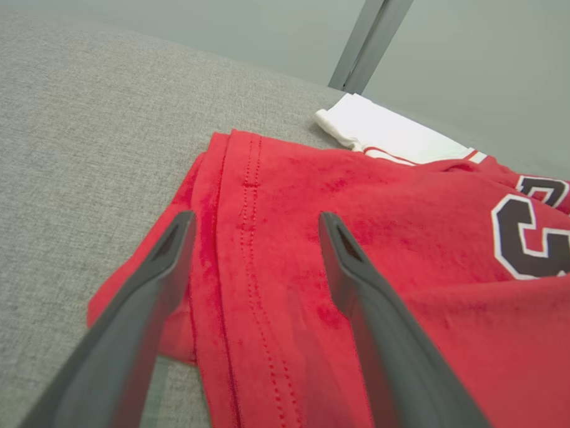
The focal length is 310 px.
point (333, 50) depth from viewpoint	22.5 in
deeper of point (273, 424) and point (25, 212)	Point (25, 212)
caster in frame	No
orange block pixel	No orange block in view
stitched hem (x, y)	(238, 177)
